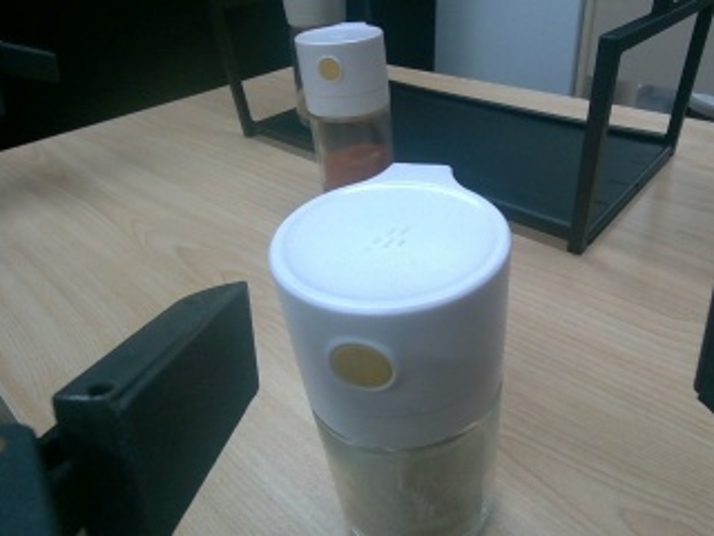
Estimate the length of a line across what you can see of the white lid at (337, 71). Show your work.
Actual size ≈ 6.0 cm
Opposite edges: (301, 78), (385, 63)
Apparent size = √((385 - 301)² + (78 - 63)²) = 85 px
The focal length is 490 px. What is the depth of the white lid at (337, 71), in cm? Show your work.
Depth = focal length × actual size / apparent size = 490 × 6.0 / 85 = 34.6 cm
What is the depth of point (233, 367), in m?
0.09
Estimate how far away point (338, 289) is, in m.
0.11
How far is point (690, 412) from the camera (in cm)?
23.9
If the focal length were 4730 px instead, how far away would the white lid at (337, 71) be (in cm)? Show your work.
Depth = focal length × actual size / apparent size = 4730 × 6.0 / 85 = 333.9 cm
